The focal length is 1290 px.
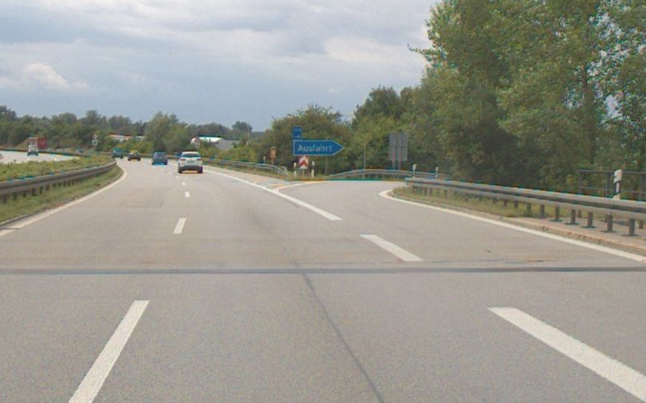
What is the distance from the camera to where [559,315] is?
507 inches

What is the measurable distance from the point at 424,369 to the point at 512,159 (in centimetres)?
3984

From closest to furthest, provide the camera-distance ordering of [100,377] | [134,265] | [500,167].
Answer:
[100,377] < [134,265] < [500,167]

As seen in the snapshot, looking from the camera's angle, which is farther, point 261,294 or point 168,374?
point 261,294

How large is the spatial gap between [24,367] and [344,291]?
20.4 ft

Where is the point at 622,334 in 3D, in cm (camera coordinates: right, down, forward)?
(265, 113, 1157)

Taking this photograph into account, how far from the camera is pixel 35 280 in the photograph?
653 inches

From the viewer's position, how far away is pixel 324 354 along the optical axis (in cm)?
1030

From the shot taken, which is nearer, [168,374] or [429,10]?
[168,374]

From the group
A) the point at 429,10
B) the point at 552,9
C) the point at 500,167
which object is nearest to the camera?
the point at 552,9

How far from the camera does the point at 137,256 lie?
2070 cm

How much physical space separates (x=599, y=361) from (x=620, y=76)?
28.9m

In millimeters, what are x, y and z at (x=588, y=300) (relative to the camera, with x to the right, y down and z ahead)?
(2892, 1028, 14179)

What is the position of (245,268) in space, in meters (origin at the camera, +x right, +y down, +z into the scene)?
(-1.10, 0.91, 18.22)

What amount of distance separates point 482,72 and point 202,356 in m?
41.4

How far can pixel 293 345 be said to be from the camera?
35.7ft

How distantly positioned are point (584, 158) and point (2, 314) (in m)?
28.6

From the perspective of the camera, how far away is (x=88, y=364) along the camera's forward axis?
9745 mm

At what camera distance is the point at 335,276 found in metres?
17.2

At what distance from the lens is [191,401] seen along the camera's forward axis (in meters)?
8.32

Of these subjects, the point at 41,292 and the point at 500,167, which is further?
the point at 500,167

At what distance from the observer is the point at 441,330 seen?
38.7 feet

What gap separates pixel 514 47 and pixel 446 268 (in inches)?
919
